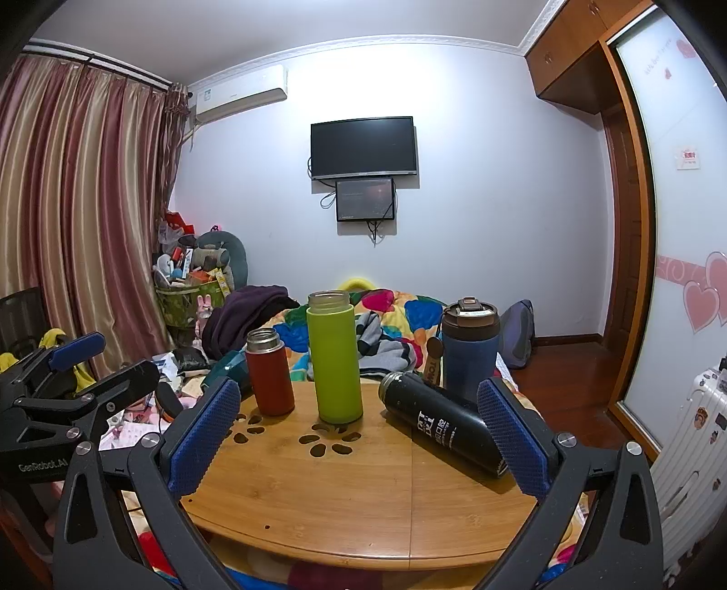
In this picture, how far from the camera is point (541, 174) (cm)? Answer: Estimated at 162.7 centimeters.
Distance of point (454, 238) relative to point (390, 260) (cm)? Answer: It's about 48.7 centimeters.
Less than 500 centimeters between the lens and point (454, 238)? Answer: Yep
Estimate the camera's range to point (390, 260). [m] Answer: Around 1.982 meters.
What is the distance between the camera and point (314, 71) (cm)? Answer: Roughly 166.4 centimeters.
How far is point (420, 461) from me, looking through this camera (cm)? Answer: The depth is 28.1 centimeters.
